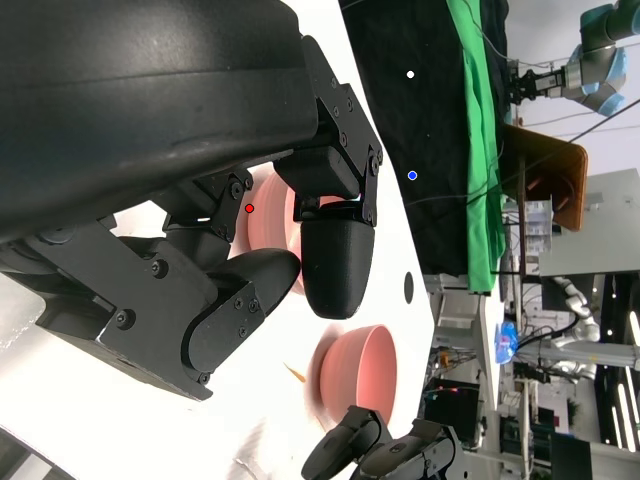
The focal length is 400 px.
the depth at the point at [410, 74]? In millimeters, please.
approximately 829 mm
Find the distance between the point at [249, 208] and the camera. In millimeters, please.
approximately 338 mm
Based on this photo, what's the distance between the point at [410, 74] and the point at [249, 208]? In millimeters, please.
approximately 635 mm
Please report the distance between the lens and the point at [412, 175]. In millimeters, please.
approximately 981 mm
